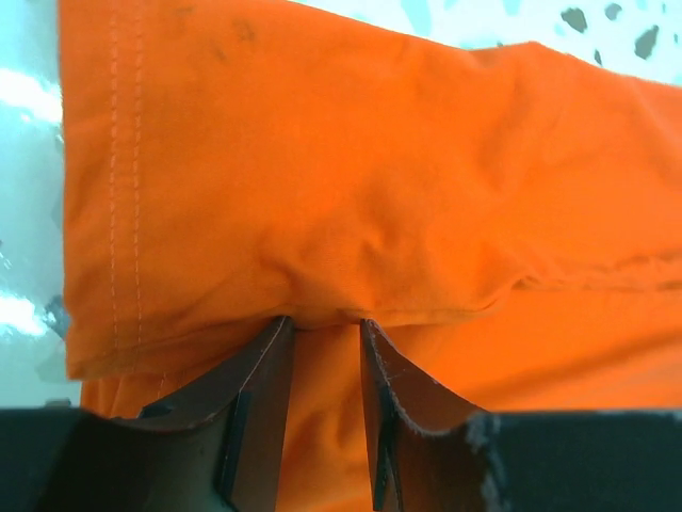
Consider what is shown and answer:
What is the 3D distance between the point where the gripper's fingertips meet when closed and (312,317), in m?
0.008

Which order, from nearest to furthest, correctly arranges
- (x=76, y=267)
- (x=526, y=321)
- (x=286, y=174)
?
(x=76, y=267), (x=286, y=174), (x=526, y=321)

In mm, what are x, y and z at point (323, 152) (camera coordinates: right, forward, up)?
(-8, 138, 36)

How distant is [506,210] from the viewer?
175 millimetres

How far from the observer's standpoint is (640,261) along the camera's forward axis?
0.696 feet

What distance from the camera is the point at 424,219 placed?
0.153 meters

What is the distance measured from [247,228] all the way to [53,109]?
6.3 centimetres

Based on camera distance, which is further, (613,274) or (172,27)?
(613,274)

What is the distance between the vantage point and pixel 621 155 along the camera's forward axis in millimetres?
201

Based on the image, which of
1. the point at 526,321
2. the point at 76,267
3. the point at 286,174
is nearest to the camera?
the point at 76,267

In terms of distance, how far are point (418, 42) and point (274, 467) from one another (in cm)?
14.8

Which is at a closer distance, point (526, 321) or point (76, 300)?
point (76, 300)

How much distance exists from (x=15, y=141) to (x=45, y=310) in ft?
0.158

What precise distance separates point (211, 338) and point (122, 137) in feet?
0.209

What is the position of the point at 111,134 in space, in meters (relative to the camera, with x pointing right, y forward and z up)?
(-0.065, 0.113, 0.034)

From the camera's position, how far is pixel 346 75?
140 mm

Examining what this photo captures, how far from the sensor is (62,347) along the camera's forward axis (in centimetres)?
12.3

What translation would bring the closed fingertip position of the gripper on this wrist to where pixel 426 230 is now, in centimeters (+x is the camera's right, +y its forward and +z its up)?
(3.7, 0.5, 3.5)

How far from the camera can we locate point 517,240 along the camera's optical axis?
17.8cm

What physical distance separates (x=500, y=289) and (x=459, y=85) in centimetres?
8.3

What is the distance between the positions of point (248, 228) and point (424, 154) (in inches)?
2.80

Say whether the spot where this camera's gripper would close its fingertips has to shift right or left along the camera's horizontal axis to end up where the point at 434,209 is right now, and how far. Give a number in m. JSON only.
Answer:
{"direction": "right", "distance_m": 0.040}

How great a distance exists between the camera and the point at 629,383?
0.219 meters

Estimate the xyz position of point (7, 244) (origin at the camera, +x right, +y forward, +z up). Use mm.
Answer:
(-95, 115, 4)

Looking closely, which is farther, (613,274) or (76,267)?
(613,274)

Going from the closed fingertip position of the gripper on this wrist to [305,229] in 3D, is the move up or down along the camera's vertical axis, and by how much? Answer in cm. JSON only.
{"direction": "up", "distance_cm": 3.4}

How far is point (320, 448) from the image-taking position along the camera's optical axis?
0.149 meters
